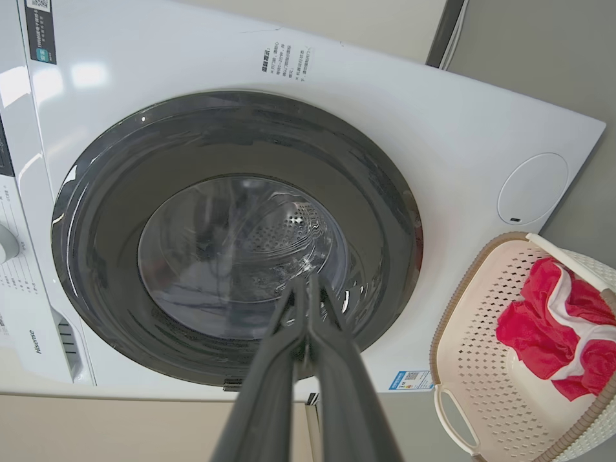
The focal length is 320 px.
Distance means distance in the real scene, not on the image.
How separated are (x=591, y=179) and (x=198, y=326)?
651 millimetres

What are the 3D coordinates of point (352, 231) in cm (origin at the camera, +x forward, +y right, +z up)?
(46.1, 6.4, -0.2)

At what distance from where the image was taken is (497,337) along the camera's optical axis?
1.756 feet

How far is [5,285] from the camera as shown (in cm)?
50.6

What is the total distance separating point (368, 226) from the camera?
452 mm

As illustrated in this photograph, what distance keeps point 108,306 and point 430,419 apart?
731 mm

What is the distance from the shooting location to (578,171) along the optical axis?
47.6 centimetres

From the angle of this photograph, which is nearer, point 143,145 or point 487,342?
point 143,145

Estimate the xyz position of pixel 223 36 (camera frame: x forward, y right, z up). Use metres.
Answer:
(0.351, -0.090, 0.207)

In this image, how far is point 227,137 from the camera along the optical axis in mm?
368

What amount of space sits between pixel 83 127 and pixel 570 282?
62.0cm

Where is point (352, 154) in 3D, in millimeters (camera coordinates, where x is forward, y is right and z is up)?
(387, 53, 91)

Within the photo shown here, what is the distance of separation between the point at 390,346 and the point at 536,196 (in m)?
0.355

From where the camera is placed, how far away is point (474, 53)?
0.757m

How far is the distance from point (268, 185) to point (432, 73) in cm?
24.4

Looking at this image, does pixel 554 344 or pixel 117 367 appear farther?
pixel 117 367

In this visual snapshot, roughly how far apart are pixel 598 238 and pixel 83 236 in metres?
0.697

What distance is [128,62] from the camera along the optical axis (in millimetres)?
351

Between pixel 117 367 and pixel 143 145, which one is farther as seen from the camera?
pixel 117 367

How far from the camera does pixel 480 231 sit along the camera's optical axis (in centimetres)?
49.7

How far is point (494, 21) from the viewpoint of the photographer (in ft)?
2.296
